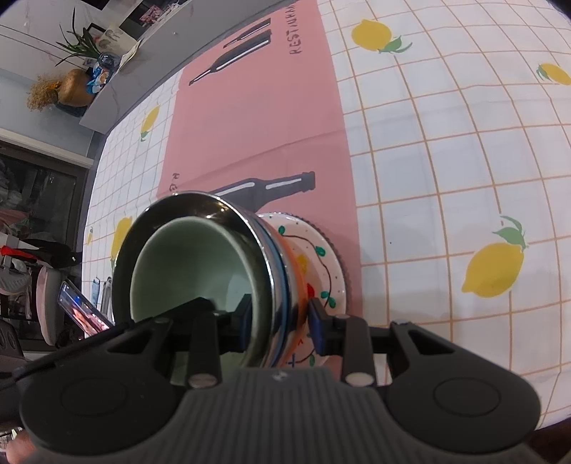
the point at (460, 174) range from camera	174 millimeters
the lemon-print tablecloth located at (445, 150) z-depth	182 millimeters
the phone located at (83, 313) depth value	317 millimeters
3D dist the lemon-print tablecloth located at (445, 150) to the phone located at (83, 313)	499 millimeters
farther from viewpoint the point at (349, 143) vs the point at (174, 55)	the point at (174, 55)
